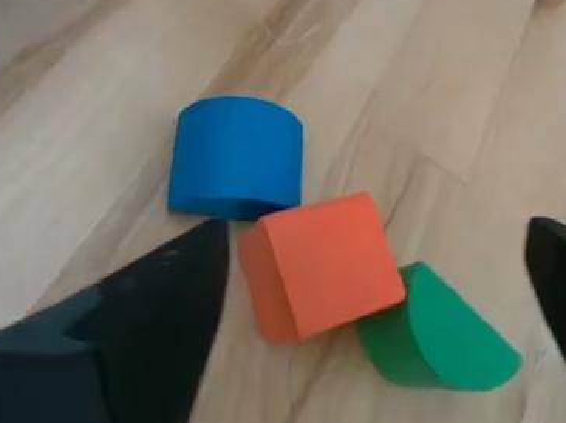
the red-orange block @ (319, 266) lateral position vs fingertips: Left 1.2 centimeters.
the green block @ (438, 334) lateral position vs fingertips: Right 1.7 centimeters.
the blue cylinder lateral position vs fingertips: Left 3.4 centimeters.
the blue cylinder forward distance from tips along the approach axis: 2.6 centimeters.
